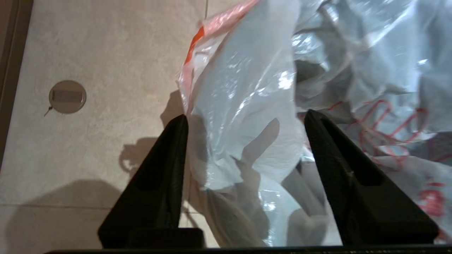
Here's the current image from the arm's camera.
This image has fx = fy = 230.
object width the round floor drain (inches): 2.4
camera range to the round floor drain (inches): 15.6
